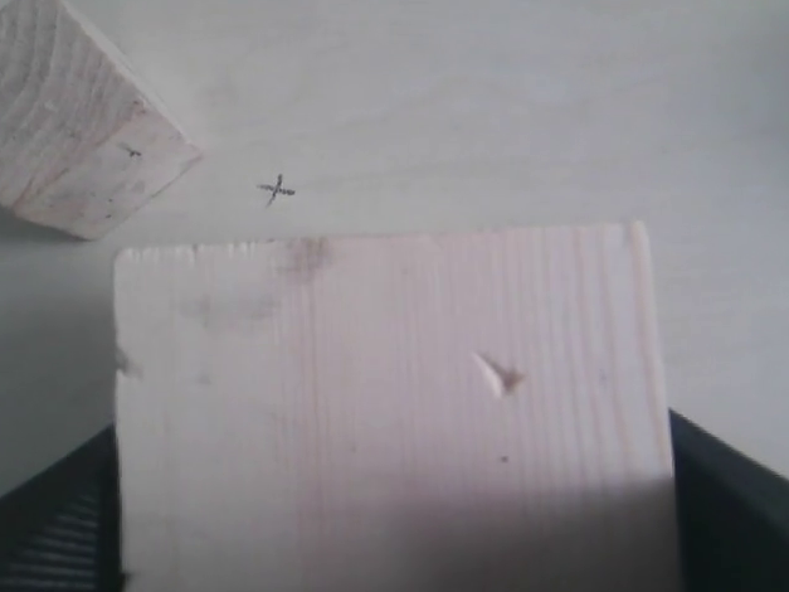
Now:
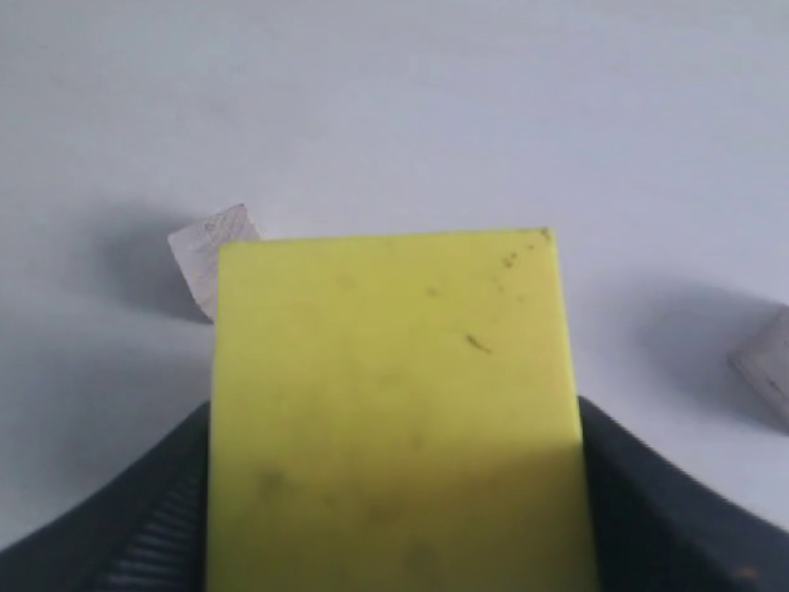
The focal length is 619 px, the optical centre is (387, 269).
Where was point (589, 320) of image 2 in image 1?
[754, 87]
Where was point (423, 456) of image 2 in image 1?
moved
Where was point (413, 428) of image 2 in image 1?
moved
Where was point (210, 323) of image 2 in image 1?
[80, 237]
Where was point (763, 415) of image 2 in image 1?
out of view
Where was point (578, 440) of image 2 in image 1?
moved
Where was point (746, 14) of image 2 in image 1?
out of view
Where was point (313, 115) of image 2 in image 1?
out of view
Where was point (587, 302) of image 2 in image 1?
[744, 57]
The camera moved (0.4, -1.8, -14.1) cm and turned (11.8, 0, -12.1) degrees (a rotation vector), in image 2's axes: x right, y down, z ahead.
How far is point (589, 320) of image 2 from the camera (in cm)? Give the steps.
Same point in image 1: (754, 87)
Lens distortion: small
With the camera's turn undone = (754, 87) rotated by (-11.8, 0, 12.1) degrees = (761, 296)
Disparity in x = 761 - 589 = 172 px
Pixels from centre = 761 - 387 = 374 px
Depth = (focal length * move right - pixels from centre * move ahead) / disparity = (619 * 0.4 - 374 * (-14.1)) / 172 = (247.6 - (-5273.4)) / 172 = 5521 / 172 = 32.1 cm
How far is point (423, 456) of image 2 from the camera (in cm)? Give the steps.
Same point in image 1: it moved, so can't triangulate
Depth ~ 9.3 cm
